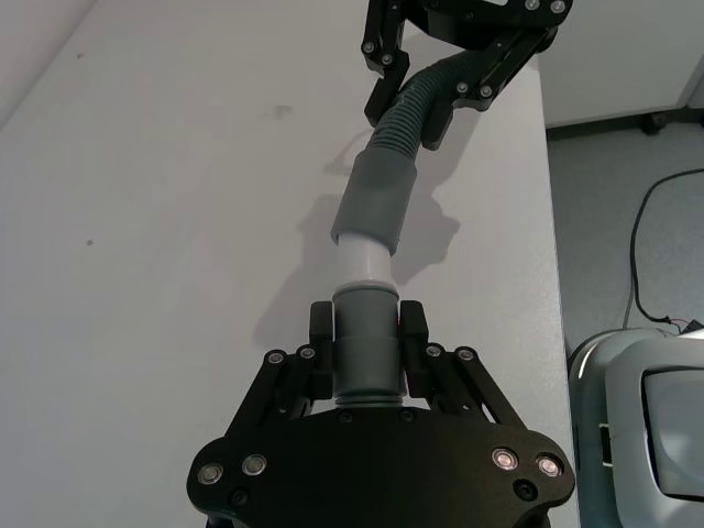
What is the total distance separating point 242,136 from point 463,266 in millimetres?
239

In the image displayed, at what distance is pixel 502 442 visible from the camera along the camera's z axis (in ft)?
0.36

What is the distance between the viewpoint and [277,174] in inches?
14.39

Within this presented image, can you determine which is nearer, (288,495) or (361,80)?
(288,495)

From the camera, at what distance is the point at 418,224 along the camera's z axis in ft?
1.04

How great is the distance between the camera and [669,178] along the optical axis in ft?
3.42

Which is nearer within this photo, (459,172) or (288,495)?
(288,495)

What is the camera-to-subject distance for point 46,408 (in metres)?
0.26

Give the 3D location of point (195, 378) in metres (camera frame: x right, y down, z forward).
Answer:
(-0.095, 0.069, 0.263)

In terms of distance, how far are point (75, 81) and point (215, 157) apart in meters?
0.24

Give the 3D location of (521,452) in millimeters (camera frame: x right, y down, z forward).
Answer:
(42, 46, 105)

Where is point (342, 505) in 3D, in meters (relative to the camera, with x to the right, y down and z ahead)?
(-0.002, 0.053, 0.095)

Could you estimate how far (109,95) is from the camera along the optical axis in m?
0.46

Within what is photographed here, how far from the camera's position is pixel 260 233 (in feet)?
1.08

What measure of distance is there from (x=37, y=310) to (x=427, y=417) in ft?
0.99

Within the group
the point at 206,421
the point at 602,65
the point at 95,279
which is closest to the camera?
the point at 206,421

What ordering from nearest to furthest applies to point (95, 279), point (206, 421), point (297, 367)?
1. point (297, 367)
2. point (206, 421)
3. point (95, 279)

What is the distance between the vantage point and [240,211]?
1.128ft

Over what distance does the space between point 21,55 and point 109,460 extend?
50.1 cm

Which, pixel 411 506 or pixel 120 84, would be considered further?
pixel 120 84

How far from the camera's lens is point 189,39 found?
516 millimetres

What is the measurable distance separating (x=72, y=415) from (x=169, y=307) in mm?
84

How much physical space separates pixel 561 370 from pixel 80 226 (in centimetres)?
36.5
